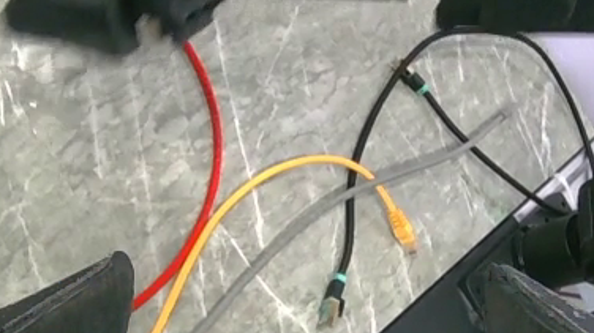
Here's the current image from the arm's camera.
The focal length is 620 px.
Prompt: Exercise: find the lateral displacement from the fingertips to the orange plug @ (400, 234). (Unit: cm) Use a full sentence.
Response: Seen from the wrist camera, the orange plug @ (400, 234) is offset from the fingertips by 6.0 centimeters to the right.

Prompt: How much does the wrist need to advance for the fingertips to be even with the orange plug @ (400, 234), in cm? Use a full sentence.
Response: The approach depth from the fingertips to the orange plug @ (400, 234) is about 22.5 centimeters.

